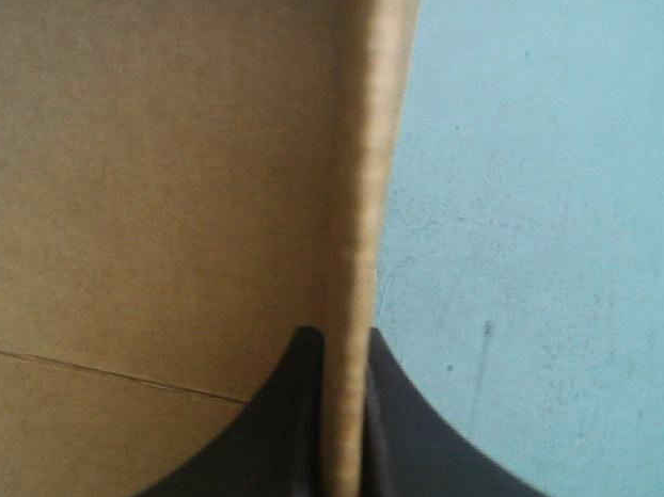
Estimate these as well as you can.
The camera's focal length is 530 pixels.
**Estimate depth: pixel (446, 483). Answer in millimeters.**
65 millimeters

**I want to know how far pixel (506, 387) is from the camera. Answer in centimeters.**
34.8 centimeters

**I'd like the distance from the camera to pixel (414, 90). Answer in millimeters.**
390 millimeters

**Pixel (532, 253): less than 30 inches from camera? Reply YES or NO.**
YES

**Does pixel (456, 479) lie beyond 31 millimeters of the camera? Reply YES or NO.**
YES

